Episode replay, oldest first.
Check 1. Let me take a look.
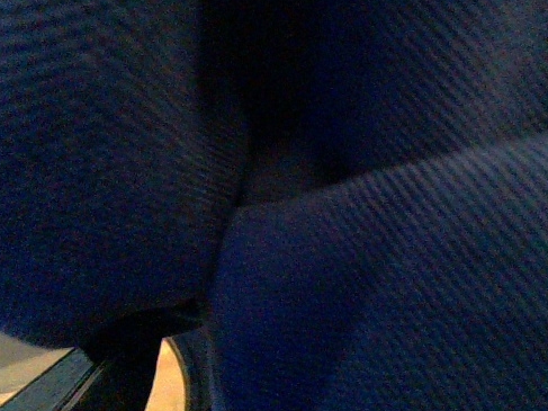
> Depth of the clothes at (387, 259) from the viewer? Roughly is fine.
56 mm.
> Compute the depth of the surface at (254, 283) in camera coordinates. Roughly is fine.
The surface at (254, 283) sits about 65 mm away.
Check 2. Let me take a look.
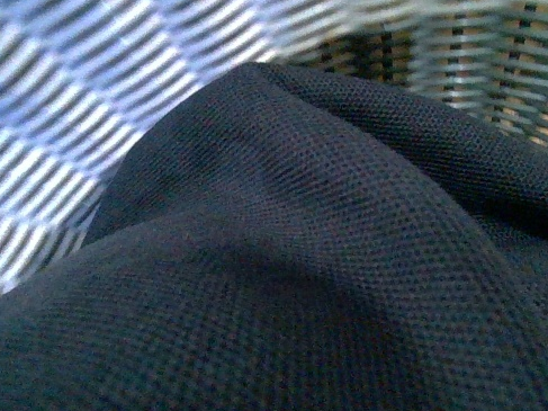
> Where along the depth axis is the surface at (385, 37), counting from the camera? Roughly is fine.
Approximately 194 mm.
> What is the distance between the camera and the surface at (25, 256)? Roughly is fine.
The camera is 230 mm from the surface at (25, 256).
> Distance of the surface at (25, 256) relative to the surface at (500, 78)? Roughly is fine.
Just about 249 mm.
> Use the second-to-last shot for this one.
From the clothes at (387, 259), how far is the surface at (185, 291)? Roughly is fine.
Approximately 32 mm.
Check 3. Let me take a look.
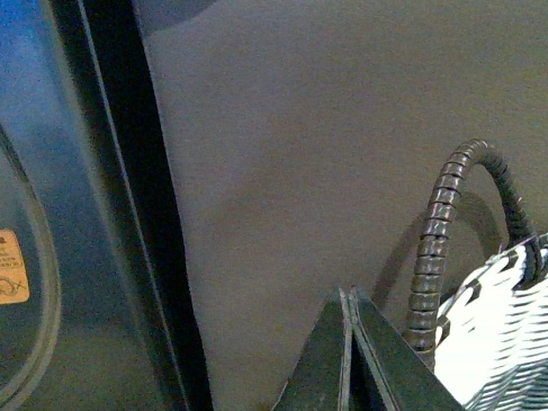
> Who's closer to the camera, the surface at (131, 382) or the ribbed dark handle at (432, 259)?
Pretty sure it's the ribbed dark handle at (432, 259).
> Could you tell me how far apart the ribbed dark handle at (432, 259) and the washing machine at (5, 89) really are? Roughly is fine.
Somewhere around 229 mm.
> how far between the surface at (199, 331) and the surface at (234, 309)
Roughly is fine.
I'd say 40 mm.
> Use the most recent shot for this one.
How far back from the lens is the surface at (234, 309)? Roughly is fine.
The depth is 332 mm.
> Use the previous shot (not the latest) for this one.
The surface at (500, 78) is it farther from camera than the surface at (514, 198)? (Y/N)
Y
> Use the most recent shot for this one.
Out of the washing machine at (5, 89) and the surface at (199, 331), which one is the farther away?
the surface at (199, 331)
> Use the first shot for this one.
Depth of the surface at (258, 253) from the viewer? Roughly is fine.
The depth is 64 mm.
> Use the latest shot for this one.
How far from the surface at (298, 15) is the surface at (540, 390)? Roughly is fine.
Straight line: 353 mm.
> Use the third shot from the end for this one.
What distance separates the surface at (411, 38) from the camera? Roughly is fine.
I'd say 53 mm.
